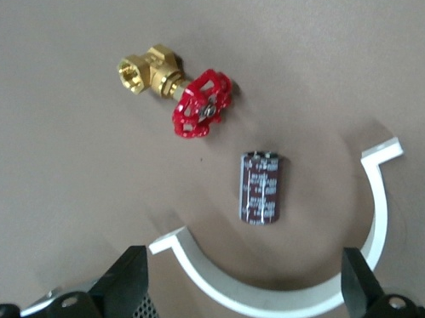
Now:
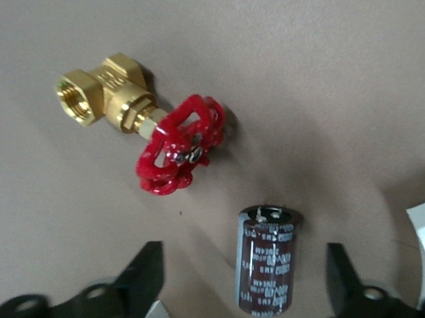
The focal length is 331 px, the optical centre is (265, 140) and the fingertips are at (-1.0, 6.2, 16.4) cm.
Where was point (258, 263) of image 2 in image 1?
[253, 186]
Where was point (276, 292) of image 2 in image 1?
[266, 206]
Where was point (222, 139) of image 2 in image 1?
[230, 103]
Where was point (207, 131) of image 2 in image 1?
[219, 95]
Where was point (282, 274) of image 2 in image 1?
[270, 194]
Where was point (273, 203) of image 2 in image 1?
[267, 150]
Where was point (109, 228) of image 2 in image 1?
[151, 170]
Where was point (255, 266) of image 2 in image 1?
[251, 188]
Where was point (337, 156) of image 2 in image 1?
[311, 113]
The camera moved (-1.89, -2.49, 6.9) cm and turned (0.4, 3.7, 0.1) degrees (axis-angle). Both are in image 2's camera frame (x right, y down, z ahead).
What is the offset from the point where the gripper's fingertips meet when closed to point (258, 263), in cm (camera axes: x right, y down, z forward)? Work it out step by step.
Same point in image 1: (253, 186)
Lens distortion: small
Without the rotation = (253, 186) rotated by (-0.4, -3.7, -0.1) degrees = (232, 189)
Parallax in y = 189 − 263 = -74 px
Pixels from centre = 189 − 140 = 49 px
Depth = (focal length × move down − pixels from centre × move ahead) ÷ parallax = (331 × (-2.49) − 49 × 6.9) ÷ (-74) = (-824.19 − 338.1) ÷ (-74) = -1162.29 ÷ (-74) = 15.7 cm
Right of the camera = (x − centre x) × depth ÷ focal length = (258 − 265) × 15.7 ÷ 331 = -0.3 cm
Down from the camera = (y − centre y) × depth ÷ focal length = (263 − 140) × 15.7 ÷ 331 = 5.8 cm
From the fingertips = (right, down, depth) − fingertips = (-0.3, 5.8, 15.7) − (-1.0, 6.2, 16.4) = (0.7, -0.4, -0.7) cm
Between the fingers? yes
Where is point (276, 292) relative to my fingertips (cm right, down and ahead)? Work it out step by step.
Same point in image 1: (266, 206)
Lens distortion: small
Without the rotation = (266, 206) rotated by (-0.4, -3.7, -0.1) degrees = (245, 209)
Parallax in y = 209 − 292 = -83 px
Pixels from centre = 209 − 140 = 69 px
Depth = (focal length × move down − pixels from centre × move ahead) ÷ parallax = (331 × (-2.49) − 69 × 6.9) ÷ (-83) = (-824.19 − 476.1) ÷ (-83) = -1300.29 ÷ (-83) = 15.7 cm
Right of the camera = (x − centre x) × depth ÷ focal length = (276 − 265) × 15.7 ÷ 331 = 0.5 cm
Down from the camera = (y − centre y) × depth ÷ focal length = (292 − 140) × 15.7 ÷ 331 = 7.2 cm
From the fingertips = (right, down, depth) − fingertips = (0.5, 7.2, 15.7) − (-1.0, 6.2, 16.4) = (1.5, 1.0, -0.7) cm
Between the fingers? yes
